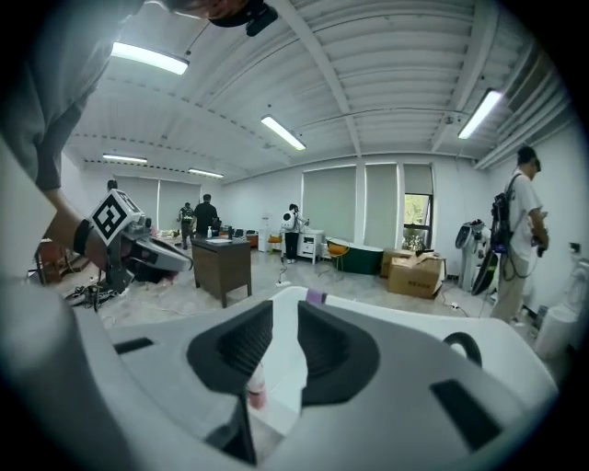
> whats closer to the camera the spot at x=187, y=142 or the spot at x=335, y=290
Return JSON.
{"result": "spot at x=335, y=290"}
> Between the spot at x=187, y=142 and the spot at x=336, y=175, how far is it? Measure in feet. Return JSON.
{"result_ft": 12.3}
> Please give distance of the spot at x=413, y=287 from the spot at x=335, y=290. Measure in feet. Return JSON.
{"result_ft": 3.9}
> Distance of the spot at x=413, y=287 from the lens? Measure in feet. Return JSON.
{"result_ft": 5.2}
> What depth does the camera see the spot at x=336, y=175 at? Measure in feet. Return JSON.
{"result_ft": 11.0}
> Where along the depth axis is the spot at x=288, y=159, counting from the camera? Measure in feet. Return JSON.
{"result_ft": 11.3}
